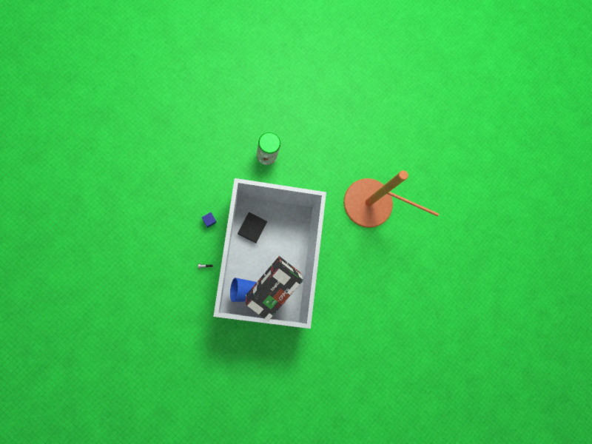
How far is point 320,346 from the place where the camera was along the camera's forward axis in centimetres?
148.0

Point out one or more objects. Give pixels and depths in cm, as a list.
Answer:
- can (268, 148): 144.0 cm
- box (273, 288): 128.7 cm
- block (209, 220): 147.2 cm

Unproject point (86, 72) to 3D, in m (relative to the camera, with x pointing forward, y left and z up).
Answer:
(1.536, 0.654, 0.469)

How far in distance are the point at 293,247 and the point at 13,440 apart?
936 millimetres

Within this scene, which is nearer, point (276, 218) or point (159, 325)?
point (159, 325)

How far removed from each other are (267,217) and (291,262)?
0.515 feet

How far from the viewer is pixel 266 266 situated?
1498 mm

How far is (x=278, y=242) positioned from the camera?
1.516 meters

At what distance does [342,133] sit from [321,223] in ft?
1.261

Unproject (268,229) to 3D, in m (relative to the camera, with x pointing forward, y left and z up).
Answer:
(1.519, 0.084, -0.022)

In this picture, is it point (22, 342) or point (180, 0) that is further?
point (180, 0)

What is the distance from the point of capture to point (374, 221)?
61.19 inches

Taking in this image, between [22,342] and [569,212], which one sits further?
[569,212]

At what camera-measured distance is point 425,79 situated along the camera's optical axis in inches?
66.13

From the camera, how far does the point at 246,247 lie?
1501mm

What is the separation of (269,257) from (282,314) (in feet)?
0.585

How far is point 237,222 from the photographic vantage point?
4.957ft

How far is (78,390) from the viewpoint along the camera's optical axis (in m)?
1.376
